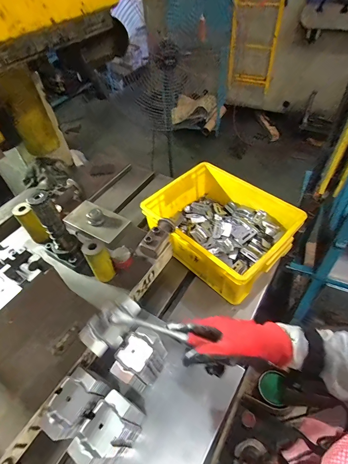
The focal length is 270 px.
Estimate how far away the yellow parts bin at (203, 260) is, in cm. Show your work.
Opposite edges: (173, 180), (274, 265)
Actual span ~ 34.9 cm
Span in pixels = sqrt((274 - 173)**2 + (265 - 180)**2) = 132 px
Depth = focal length * actual span / span in pixels = 270 * 34.9 / 132 = 71.4 cm
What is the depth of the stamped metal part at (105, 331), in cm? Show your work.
Opposite edges: (134, 301), (89, 350)
Actual span ~ 10.2 cm
Span in pixels = sqrt((134 - 89)**2 + (350 - 301)**2) = 67 px
Depth = focal length * actual span / span in pixels = 270 * 10.2 / 67 = 41.1 cm
